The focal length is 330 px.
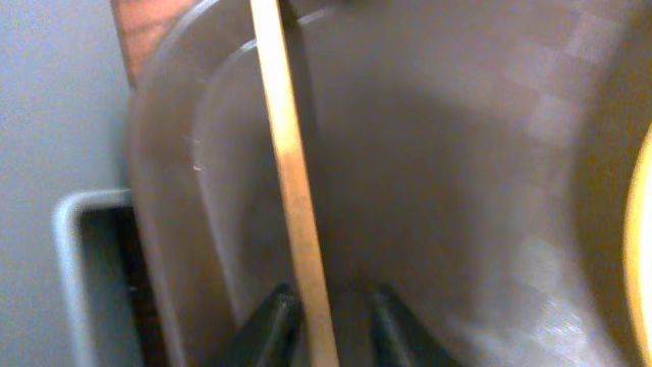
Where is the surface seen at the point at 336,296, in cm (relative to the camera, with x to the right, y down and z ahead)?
(0.2, 3.4, 10.1)

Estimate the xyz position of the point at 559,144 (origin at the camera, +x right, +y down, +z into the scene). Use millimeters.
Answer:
(65, -11, 92)

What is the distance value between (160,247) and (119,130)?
0.137ft

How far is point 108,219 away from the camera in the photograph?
0.325 ft

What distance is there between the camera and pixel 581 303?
3.44 inches

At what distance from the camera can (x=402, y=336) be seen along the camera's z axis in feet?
0.206

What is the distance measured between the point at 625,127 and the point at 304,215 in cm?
9.0

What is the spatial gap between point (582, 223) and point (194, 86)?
125 millimetres

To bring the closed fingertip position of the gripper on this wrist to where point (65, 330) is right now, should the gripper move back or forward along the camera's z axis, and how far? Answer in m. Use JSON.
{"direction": "back", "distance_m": 0.018}

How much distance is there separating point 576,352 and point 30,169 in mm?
148

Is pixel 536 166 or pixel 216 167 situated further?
pixel 216 167

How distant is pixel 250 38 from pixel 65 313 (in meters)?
0.095

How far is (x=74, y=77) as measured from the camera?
9.9 cm

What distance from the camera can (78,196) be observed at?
3.53 inches

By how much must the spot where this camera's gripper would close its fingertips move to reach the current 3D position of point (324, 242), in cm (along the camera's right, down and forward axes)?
(0.0, -1.6, 0.8)

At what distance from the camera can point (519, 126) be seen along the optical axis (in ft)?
0.308

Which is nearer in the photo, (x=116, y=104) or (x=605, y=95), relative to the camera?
(x=605, y=95)

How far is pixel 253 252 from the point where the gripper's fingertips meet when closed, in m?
0.029

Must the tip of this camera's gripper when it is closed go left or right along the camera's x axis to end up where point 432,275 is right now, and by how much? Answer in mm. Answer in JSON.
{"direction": "right", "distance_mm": 31}

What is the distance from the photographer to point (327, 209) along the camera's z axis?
104mm

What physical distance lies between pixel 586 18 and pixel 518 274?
0.075 meters

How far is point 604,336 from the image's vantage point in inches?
3.38

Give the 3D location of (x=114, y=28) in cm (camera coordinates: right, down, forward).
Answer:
(-7.9, -5.7, 12.1)

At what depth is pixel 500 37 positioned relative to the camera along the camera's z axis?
0.319ft
